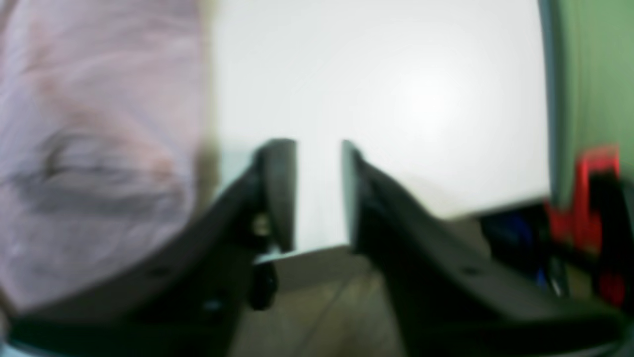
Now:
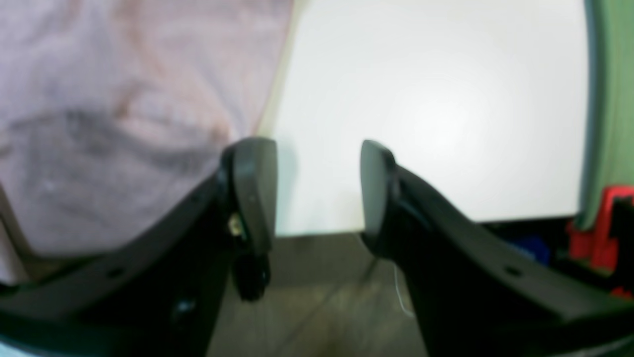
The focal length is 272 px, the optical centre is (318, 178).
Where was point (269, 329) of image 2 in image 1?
[288, 333]
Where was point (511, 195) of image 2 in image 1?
[479, 187]
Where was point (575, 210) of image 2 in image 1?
[548, 191]
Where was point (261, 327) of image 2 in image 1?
[279, 332]
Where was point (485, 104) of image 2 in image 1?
[435, 100]
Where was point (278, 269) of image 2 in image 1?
[286, 273]
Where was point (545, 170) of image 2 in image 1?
[510, 156]
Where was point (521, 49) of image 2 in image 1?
[463, 36]
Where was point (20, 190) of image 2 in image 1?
out of view
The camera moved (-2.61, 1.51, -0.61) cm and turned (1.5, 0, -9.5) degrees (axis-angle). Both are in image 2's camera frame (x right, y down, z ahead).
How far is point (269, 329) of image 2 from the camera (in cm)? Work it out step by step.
Same point in image 1: (288, 333)
Lens distortion: small
Corrected for the turn = (288, 333) rotated by (-1.5, 0, 9.5) degrees = (261, 335)
Disparity in x = 261 - 269 = -8 px, too small to triangulate
Depth by eye ≈ 95.2 cm
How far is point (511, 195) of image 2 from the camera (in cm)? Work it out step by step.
Same point in image 1: (479, 187)
Lens distortion: small
Corrected for the turn = (479, 187) rotated by (-1.5, 0, 9.5) degrees = (475, 221)
Disparity in x = 475 - 511 = -36 px
Pixels from centre = 475 - 318 = 157 px
Depth = (focal length * move right - pixels from centre * move ahead) / disparity = (272 * (-2.61) - 157 * (-0.61)) / (-36) = (-709.92 - (-95.77)) / (-36) = -614.15 / (-36) = 17.1 cm
